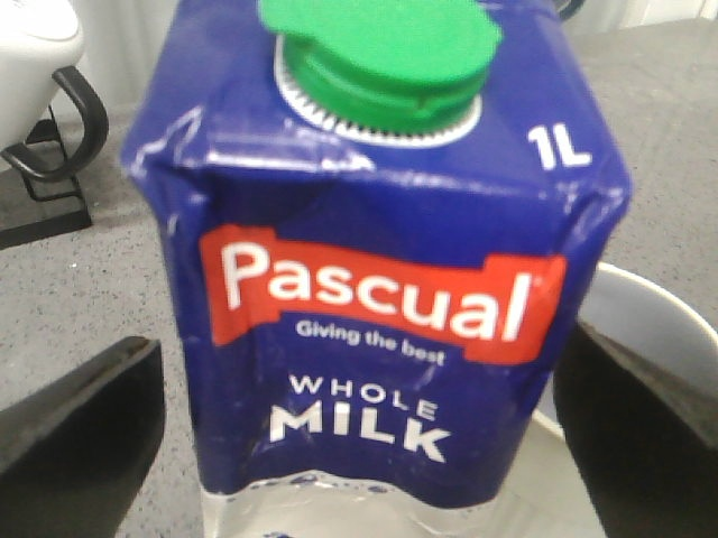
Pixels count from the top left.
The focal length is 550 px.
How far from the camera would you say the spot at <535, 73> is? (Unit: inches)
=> 3
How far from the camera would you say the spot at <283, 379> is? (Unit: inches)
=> 3
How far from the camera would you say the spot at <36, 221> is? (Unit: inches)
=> 13
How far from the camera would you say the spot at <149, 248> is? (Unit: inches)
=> 13
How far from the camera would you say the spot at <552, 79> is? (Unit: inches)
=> 3
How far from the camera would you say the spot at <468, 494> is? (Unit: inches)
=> 4
